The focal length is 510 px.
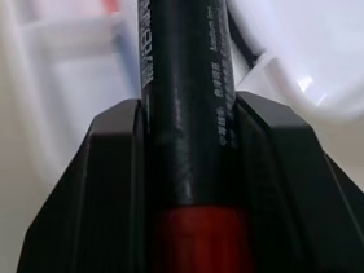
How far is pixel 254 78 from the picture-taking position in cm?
21.8

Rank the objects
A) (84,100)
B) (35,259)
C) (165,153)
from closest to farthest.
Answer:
1. (35,259)
2. (165,153)
3. (84,100)

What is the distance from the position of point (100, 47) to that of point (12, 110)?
45mm

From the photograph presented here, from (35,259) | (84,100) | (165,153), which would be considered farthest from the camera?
(84,100)

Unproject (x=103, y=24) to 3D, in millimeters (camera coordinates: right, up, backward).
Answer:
(-32, 46, -202)

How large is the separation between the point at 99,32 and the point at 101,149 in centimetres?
13.8

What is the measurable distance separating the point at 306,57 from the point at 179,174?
0.147 m

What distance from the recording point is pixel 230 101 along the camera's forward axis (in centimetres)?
9.1

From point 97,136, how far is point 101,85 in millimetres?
119

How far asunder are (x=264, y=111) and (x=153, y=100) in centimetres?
2.0

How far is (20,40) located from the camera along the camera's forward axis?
19.1 cm

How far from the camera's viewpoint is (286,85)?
8.46 inches

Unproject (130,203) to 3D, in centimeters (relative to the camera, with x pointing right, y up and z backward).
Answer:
(-0.7, -0.8, -6.5)

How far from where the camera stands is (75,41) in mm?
198

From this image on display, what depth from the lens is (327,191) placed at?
6.7 cm

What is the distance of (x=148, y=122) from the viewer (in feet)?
0.297

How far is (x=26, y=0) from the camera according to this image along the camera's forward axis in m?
0.201

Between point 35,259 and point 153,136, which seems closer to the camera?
point 35,259

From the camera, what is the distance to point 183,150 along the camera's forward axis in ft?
0.272

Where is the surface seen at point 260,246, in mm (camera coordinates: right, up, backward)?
(11, -15, -72)

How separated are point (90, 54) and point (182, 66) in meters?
0.114

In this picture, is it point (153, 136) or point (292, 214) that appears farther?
point (153, 136)
